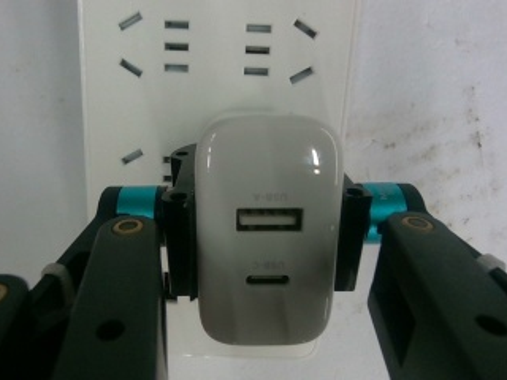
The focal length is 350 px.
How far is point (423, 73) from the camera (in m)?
0.134
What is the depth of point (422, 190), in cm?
14.5
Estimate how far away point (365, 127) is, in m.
0.139
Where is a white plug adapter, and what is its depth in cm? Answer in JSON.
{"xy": [268, 162], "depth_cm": 6.5}
